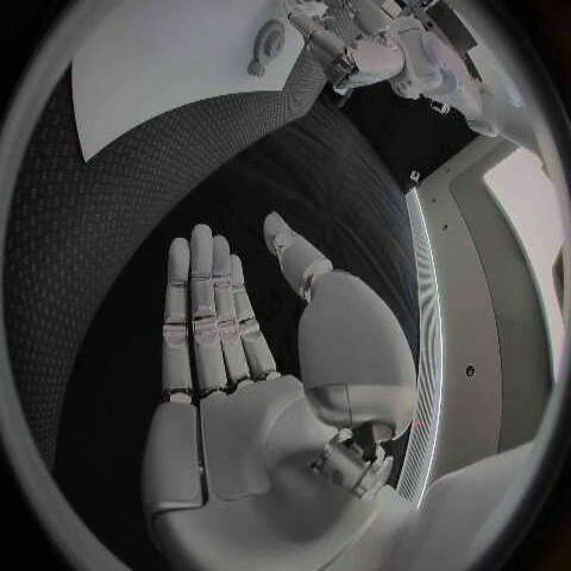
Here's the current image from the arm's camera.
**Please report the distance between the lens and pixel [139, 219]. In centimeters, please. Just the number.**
14.6

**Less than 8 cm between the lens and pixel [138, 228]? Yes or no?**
no

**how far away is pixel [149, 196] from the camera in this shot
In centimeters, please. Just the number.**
14.3

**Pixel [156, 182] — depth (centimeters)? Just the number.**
14.2

